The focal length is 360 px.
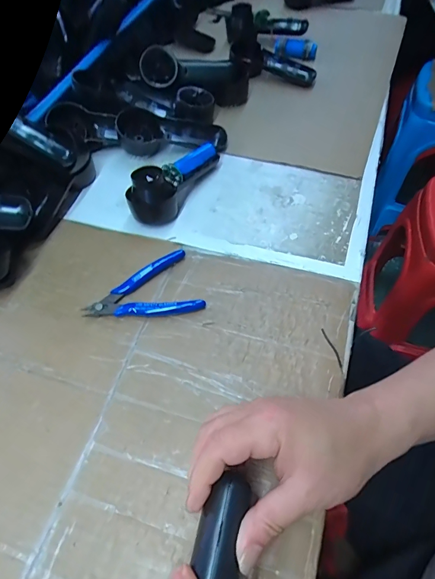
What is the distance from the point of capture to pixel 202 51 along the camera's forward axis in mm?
678

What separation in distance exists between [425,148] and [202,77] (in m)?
0.813

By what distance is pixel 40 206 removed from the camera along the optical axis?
1.504ft

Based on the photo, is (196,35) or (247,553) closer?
(247,553)

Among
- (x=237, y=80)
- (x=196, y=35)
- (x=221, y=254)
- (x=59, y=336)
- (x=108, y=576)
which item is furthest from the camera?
(x=196, y=35)

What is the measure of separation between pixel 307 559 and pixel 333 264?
0.887 ft

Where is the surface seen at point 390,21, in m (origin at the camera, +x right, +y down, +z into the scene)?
(0.329, -0.511, 0.682)

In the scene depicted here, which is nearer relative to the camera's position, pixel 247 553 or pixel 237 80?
pixel 247 553

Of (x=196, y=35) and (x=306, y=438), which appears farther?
(x=196, y=35)

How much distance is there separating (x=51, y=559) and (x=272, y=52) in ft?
2.412

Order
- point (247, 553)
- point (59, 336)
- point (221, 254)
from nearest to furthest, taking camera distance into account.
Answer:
point (247, 553)
point (59, 336)
point (221, 254)

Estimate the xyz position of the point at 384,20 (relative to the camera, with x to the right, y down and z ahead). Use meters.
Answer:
(0.323, -0.521, 0.693)

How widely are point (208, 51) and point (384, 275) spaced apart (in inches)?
36.48

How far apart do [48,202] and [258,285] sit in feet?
0.973

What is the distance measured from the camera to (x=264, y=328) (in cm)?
35.7

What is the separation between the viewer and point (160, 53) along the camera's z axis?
1.745 feet

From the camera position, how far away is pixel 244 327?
0.360 m

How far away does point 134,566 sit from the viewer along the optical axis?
0.850 feet

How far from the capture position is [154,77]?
1.800 feet

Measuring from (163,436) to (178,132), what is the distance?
1.354ft

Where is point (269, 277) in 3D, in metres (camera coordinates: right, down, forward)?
(0.057, -0.013, 0.392)

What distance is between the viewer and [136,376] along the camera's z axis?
0.340 metres

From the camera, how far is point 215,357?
345mm
